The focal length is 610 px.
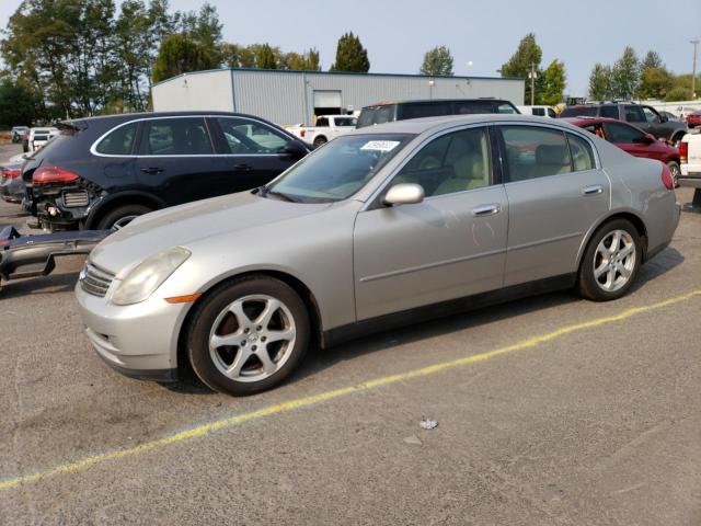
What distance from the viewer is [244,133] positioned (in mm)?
7457

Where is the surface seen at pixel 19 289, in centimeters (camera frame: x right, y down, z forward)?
(-339, 27, 628)

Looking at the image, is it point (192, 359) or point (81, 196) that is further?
point (81, 196)

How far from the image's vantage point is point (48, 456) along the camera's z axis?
3053 mm

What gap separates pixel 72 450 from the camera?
310 cm

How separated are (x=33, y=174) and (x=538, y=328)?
17.4ft

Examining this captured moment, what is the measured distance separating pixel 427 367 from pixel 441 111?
10.3 meters

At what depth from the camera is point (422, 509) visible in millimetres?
2551

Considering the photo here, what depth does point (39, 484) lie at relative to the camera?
2.81 metres

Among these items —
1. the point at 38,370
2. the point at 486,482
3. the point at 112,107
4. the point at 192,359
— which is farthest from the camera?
the point at 112,107

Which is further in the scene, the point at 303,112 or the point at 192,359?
the point at 303,112

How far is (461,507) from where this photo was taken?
2557mm

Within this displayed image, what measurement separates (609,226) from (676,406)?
6.38 ft

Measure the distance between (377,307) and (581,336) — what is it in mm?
1574

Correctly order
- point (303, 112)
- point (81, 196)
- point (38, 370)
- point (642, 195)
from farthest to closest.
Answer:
point (303, 112) > point (81, 196) > point (642, 195) > point (38, 370)

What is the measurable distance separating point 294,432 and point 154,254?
1285mm

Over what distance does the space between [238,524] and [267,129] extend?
585cm

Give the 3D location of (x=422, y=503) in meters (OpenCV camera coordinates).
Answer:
(0.30, 1.01, 2.59)

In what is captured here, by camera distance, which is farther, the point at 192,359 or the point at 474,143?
the point at 474,143

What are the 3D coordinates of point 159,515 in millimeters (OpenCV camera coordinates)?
(-801, 1058, 2572)

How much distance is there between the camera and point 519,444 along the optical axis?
119 inches

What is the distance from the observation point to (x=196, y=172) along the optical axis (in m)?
6.97

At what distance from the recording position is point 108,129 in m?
6.71
